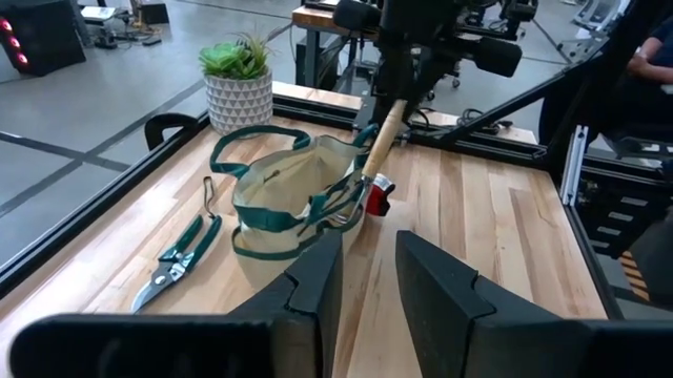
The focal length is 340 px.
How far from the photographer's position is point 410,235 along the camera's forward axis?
0.326ft

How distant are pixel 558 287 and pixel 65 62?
399.5 centimetres

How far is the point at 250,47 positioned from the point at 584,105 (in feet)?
2.096

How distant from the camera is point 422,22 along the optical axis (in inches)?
11.41

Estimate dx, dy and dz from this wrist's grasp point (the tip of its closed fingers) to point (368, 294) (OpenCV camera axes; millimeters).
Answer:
(29, 116, 338)

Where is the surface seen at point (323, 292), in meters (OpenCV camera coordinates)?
(-0.003, 0.020, 0.066)

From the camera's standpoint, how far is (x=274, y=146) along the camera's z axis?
0.701 metres

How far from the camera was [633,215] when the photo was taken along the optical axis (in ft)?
2.359

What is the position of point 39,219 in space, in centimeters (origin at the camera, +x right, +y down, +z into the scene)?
(-144.0, 13.6, 162.0)

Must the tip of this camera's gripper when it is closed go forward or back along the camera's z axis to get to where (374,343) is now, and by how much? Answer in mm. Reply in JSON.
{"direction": "forward", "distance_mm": 286}

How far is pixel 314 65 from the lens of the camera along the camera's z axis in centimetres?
187.8

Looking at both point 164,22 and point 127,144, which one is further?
point 164,22

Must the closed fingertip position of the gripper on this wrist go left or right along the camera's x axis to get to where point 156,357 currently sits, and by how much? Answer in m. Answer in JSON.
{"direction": "left", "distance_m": 0.029}

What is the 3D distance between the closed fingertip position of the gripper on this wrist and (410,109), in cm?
29.2

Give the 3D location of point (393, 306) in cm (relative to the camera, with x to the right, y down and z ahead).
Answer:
(7.1, 14.7, 43.8)

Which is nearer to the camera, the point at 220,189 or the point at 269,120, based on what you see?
the point at 220,189

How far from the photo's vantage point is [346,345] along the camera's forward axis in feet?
1.285

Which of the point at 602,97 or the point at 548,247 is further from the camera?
the point at 602,97

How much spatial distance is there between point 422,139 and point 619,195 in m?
0.425

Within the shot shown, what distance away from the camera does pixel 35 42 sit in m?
2.783

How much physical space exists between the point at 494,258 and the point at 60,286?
58.7cm

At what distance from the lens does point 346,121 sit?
2.541ft

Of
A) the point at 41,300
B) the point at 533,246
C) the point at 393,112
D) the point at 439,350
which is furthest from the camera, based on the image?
the point at 533,246

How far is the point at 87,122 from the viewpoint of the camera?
2.350 m

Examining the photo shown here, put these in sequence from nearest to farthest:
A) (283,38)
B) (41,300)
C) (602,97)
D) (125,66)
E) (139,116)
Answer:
(41,300) < (602,97) < (139,116) < (125,66) < (283,38)

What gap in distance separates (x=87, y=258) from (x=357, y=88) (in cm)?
267.2

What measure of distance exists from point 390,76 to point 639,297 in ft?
6.070
